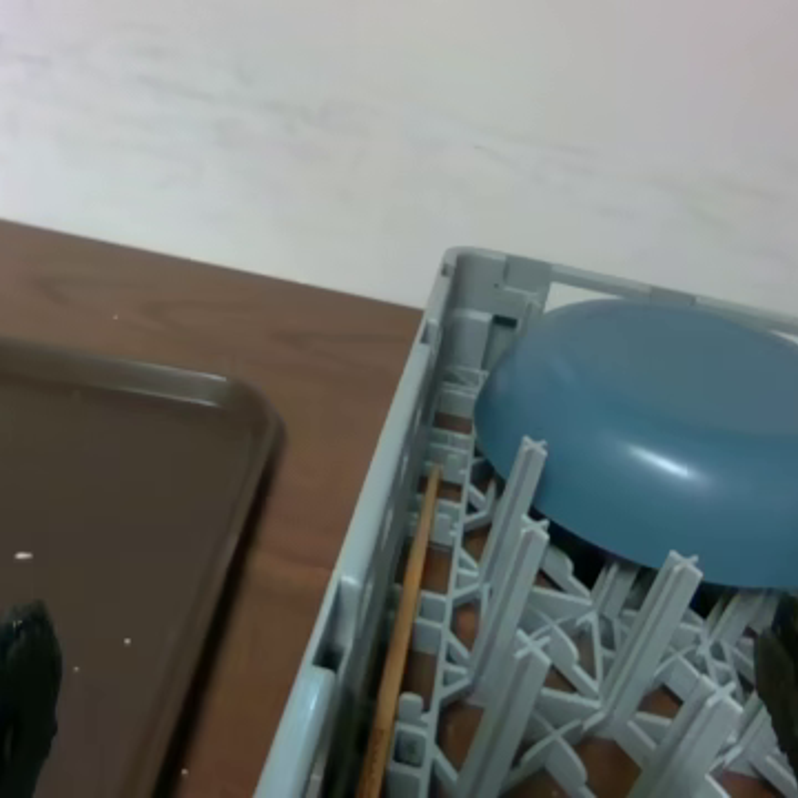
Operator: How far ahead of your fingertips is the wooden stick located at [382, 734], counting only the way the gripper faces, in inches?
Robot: Roughly 4.1 in ahead of the tips.
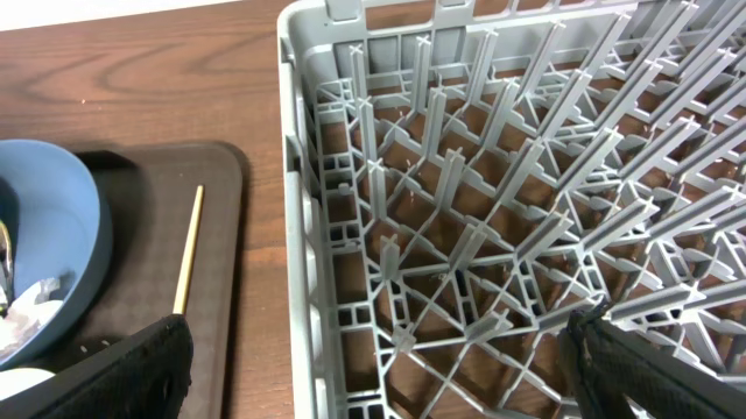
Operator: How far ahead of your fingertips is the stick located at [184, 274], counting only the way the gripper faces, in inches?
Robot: Roughly 7.4 in ahead of the tips.
